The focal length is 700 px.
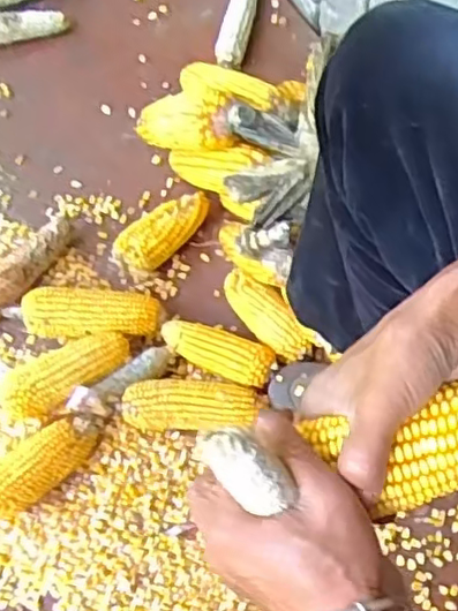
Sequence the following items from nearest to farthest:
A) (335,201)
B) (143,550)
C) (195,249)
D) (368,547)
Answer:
(368,547), (335,201), (143,550), (195,249)

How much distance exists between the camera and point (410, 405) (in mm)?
317

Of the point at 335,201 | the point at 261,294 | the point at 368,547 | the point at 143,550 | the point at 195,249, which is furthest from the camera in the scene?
the point at 195,249

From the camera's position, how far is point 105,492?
0.772 metres

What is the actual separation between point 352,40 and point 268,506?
25.5 centimetres

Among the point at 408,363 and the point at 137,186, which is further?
the point at 137,186

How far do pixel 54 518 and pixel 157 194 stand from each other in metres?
0.427

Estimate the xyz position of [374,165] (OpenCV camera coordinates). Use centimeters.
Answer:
(7.9, -7.4, 38.7)

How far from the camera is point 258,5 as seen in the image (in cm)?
105.8

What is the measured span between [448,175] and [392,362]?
11.2cm

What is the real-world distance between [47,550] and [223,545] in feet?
1.672

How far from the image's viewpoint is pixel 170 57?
1029mm

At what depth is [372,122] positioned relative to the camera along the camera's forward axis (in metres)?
0.379

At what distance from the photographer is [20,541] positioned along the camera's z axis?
772 millimetres

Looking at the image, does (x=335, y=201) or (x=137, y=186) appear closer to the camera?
(x=335, y=201)

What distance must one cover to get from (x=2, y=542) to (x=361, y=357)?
0.584 metres

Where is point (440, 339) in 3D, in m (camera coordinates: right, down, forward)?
(0.100, 0.016, 0.324)

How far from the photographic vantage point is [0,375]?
2.845ft

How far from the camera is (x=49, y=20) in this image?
1048mm

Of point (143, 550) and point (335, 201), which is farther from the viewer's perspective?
point (143, 550)

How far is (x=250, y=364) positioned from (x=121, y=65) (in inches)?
19.12

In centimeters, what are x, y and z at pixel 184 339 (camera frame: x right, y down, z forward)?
(-5.0, 4.3, 82.7)

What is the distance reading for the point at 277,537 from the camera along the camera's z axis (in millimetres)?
301
